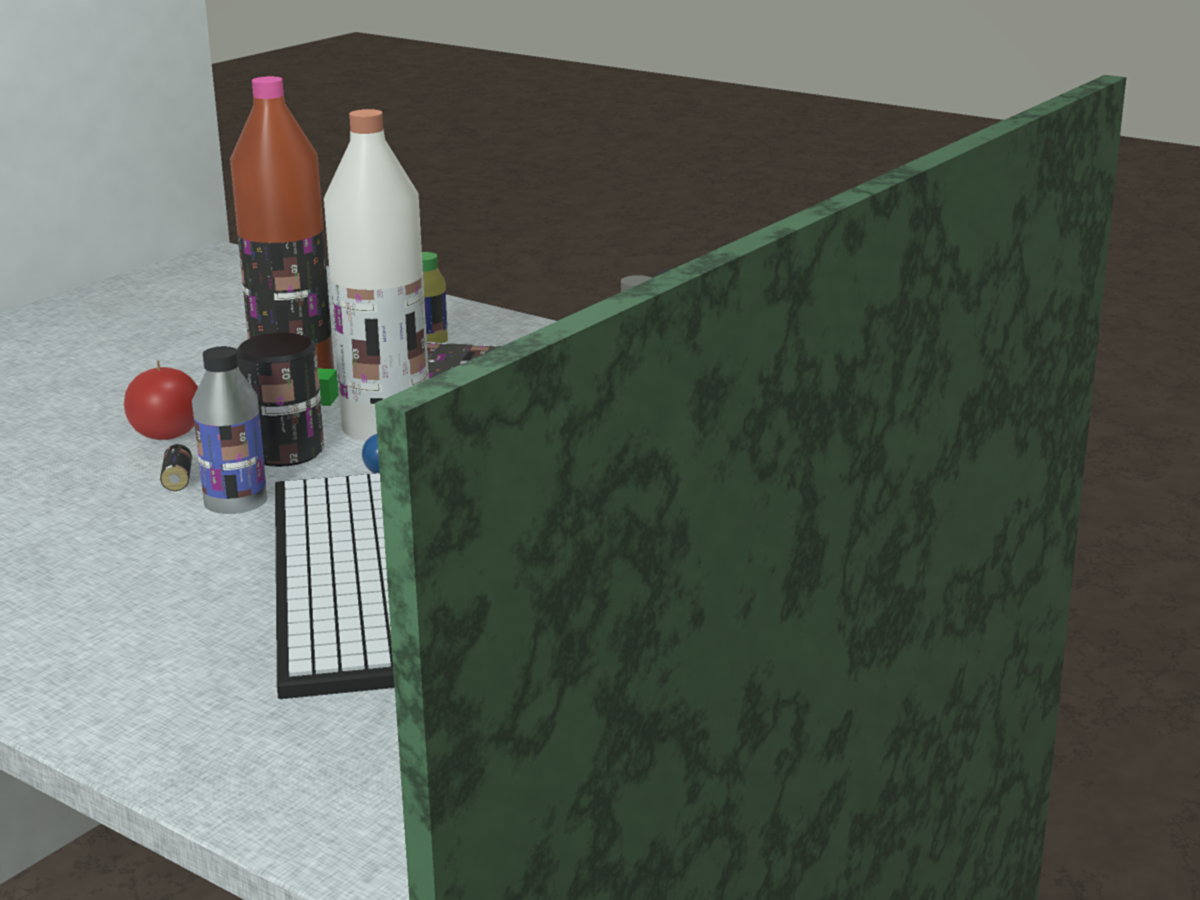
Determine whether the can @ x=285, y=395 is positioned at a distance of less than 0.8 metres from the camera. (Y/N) N
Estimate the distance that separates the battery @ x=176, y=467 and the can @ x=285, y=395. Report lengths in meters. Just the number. 0.12
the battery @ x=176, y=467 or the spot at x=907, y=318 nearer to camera spot at x=907, y=318
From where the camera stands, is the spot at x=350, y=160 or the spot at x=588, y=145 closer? spot at x=350, y=160
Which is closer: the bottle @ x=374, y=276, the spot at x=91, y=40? bottle @ x=374, y=276
